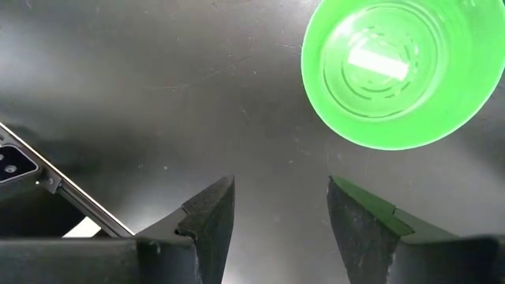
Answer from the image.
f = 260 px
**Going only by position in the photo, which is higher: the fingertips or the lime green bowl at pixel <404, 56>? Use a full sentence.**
The lime green bowl at pixel <404, 56> is higher in the photo.

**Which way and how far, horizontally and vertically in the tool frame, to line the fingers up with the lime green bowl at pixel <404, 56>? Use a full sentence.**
To line the gripper up with the lime green bowl at pixel <404, 56> in its own frame, it should move 11.0 centimeters to the right and 4.9 centimeters up.

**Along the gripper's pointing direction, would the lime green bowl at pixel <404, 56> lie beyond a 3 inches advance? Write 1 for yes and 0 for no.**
1

